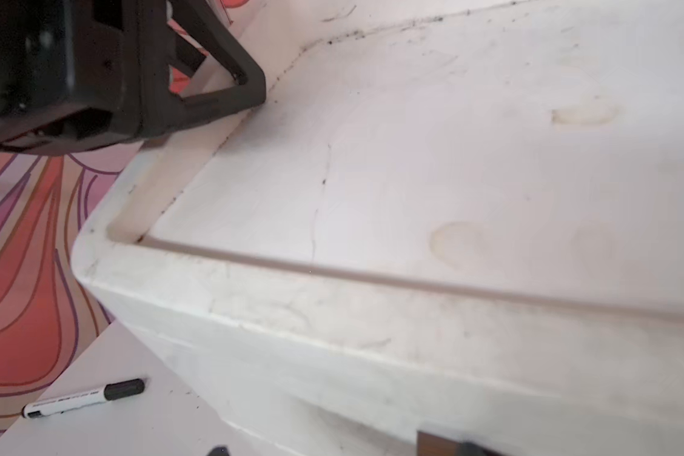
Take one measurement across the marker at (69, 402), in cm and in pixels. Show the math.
True span ≈ 14.1 cm
Endpoints: (22, 414), (145, 383)
Span in pixels = √((145 − 22)² + (414 − 383)²) = 127 px
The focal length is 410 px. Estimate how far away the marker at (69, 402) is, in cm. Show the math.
Distance = focal length × true span ÷ span in pixels = 410 × 14.1 ÷ 127 = 45.5 cm
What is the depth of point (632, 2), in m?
0.149
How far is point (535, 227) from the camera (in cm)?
9.8
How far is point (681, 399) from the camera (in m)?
0.063
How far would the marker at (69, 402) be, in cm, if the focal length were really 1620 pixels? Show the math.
Distance = focal length × true span ÷ span in pixels = 1620 × 14.1 ÷ 127 = 179.9 cm
